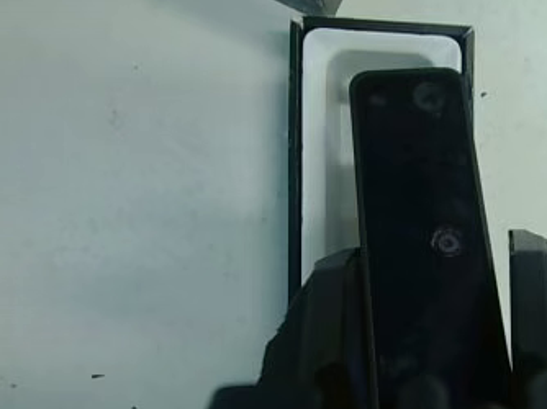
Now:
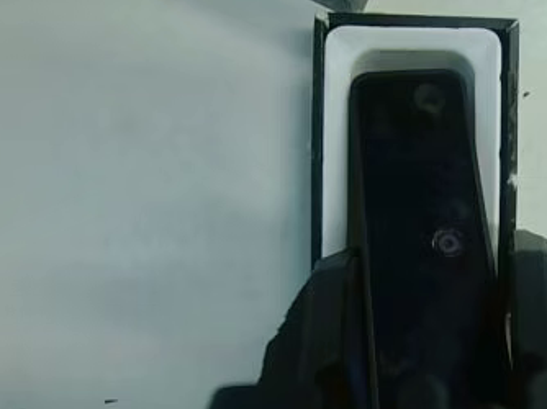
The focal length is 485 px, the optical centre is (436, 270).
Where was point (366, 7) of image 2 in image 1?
[337, 12]
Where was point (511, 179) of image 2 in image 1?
hidden
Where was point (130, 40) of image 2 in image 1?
[115, 40]
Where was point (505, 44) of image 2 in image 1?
[463, 49]
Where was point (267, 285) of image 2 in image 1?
[247, 269]
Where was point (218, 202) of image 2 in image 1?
[200, 191]
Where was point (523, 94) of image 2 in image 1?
[480, 94]
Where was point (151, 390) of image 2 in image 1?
[136, 368]
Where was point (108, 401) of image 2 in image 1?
[95, 380]
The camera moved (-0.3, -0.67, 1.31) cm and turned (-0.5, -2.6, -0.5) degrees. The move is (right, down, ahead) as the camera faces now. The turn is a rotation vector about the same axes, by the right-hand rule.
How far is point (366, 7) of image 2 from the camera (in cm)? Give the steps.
In image 1: (337, 12)
Lens distortion: small
Without the rotation = (337, 12) rotated by (0.5, 2.6, 0.5) degrees = (362, 8)
Parallax in x = 362 − 366 = -4 px, too small to triangulate
Depth by eye ≈ 14.1 cm
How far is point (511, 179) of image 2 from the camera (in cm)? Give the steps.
In image 1: hidden, so can't triangulate
Depth by eye ≈ 12.3 cm
